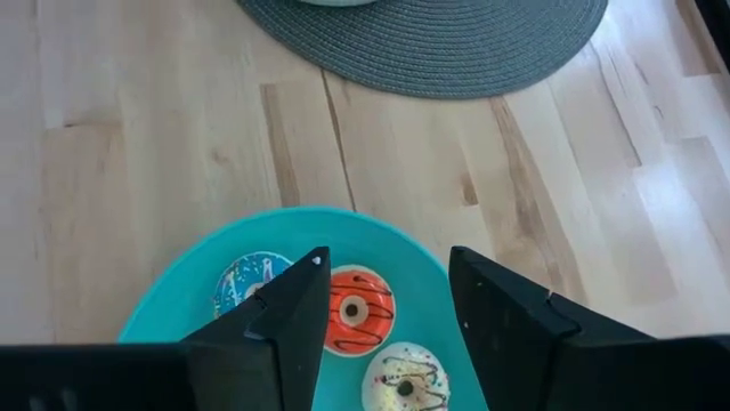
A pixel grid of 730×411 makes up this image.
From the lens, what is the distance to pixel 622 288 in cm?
26.6

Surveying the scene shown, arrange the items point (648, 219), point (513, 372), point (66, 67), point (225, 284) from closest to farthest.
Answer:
point (513, 372), point (225, 284), point (66, 67), point (648, 219)

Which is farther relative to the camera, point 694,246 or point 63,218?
point 694,246

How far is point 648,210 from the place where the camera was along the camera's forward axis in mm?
284

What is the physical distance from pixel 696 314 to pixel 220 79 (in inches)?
15.09

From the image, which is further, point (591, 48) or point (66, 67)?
point (591, 48)

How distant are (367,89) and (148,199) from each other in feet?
0.524

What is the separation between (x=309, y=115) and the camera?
0.252 meters

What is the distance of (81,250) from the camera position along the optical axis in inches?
8.27

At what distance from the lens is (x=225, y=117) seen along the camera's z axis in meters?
0.241

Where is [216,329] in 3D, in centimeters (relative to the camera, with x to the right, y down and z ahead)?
(-2.4, 2.1, 6.1)

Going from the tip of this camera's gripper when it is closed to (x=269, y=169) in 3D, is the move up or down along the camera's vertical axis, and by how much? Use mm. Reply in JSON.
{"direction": "up", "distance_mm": 41}

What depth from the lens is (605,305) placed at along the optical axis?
26.1cm

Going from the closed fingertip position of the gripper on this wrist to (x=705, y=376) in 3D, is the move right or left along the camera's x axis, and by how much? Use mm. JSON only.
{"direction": "right", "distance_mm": 23}

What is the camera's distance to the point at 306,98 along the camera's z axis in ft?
0.833

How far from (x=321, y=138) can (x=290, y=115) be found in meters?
0.026

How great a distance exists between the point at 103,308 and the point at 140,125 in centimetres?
11.2

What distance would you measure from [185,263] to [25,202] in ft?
0.352

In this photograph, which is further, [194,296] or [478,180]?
[478,180]

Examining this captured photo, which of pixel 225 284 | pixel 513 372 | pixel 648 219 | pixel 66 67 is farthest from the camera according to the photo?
pixel 648 219

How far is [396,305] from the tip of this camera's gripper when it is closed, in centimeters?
12.7

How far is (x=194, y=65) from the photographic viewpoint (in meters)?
0.246

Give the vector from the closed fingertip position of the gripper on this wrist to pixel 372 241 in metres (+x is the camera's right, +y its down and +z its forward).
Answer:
(-0.005, 0.003, 0.110)

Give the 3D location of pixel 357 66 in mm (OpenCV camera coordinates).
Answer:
(-4, -99, 266)

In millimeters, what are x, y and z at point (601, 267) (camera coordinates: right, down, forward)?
(173, 45, 266)

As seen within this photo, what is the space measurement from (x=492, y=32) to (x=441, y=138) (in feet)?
0.345

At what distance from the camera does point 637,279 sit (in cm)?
27.0
